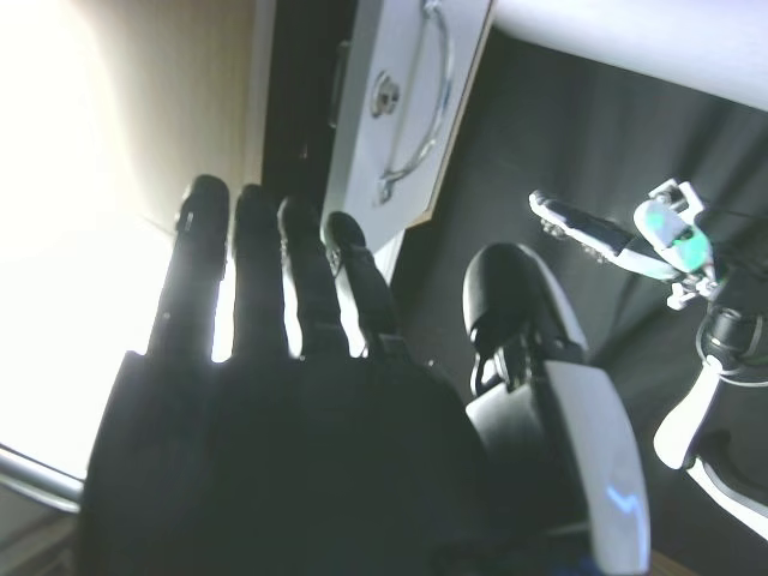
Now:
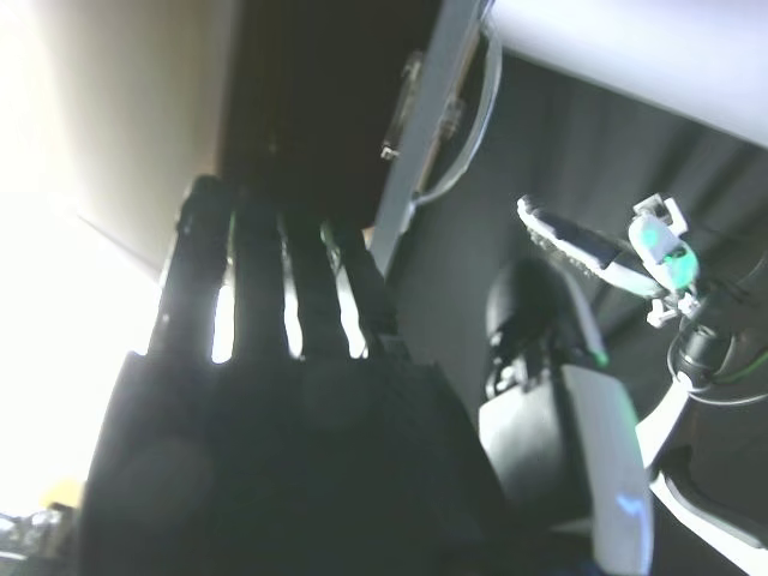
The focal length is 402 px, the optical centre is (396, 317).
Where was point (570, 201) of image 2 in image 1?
[594, 189]
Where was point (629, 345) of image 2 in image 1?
[665, 331]
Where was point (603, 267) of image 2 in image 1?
[615, 253]
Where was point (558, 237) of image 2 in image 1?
[569, 226]
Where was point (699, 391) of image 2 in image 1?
[729, 374]
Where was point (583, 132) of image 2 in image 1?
[605, 120]
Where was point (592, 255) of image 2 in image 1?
[604, 242]
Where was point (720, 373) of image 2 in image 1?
[749, 355]
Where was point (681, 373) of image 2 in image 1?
[710, 356]
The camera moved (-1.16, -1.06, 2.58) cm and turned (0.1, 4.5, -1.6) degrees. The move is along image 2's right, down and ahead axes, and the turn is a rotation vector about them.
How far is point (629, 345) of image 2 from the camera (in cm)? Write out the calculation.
Same point in image 1: (665, 331)
Lens distortion: small
Corrected for the turn = (665, 331) rotated by (-0.1, -4.5, 1.6) degrees = (621, 338)
Parallax in x = 621 − 629 = -8 px, too small to triangulate
Estimated depth ≈ 99.1 cm
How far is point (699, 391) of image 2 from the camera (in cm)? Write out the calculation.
Same point in image 1: (729, 374)
Lens distortion: too large to triangulate
Estimated depth ≈ 55.1 cm
